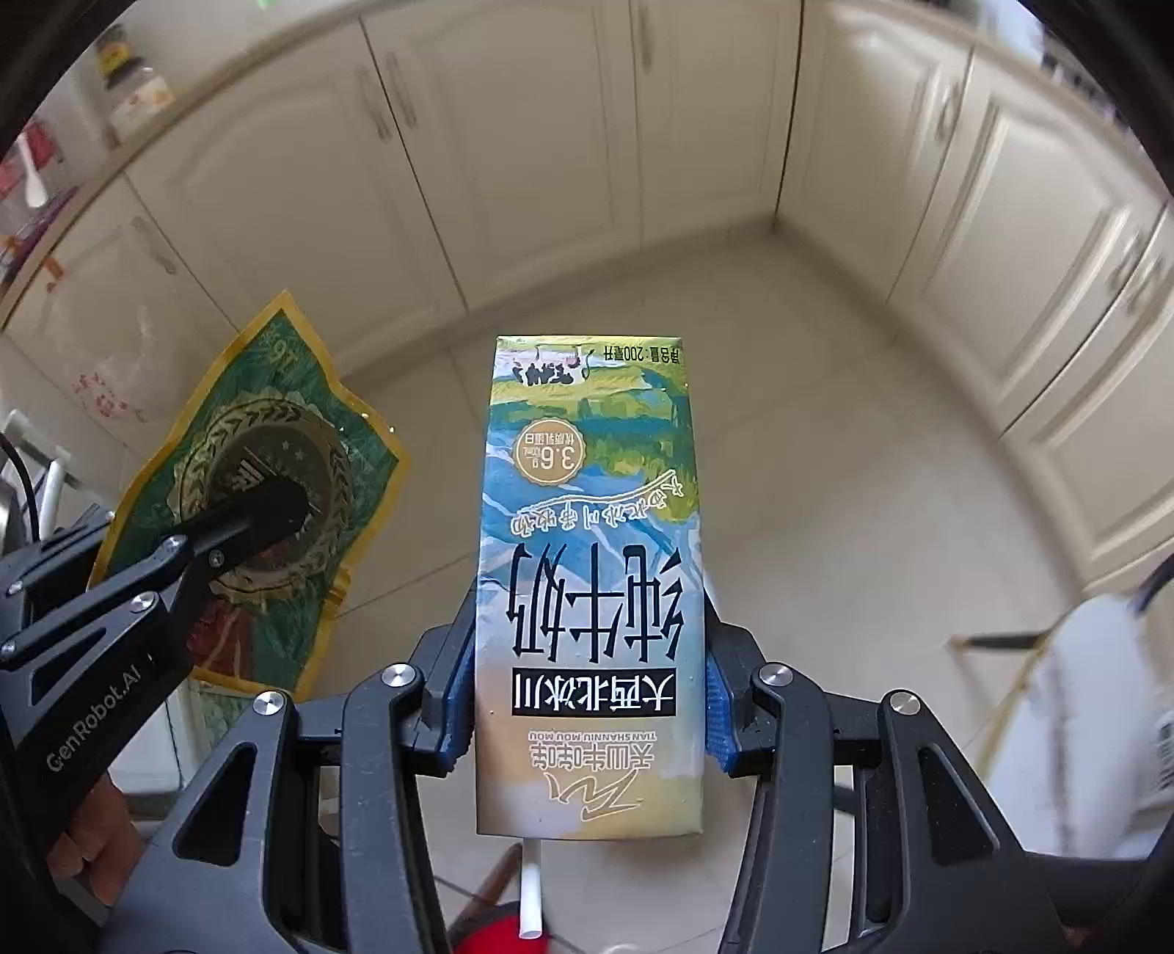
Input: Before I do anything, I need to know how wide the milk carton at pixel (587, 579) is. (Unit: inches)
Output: 1.8 in.
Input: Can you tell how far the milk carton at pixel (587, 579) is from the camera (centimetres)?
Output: 9.0 cm.
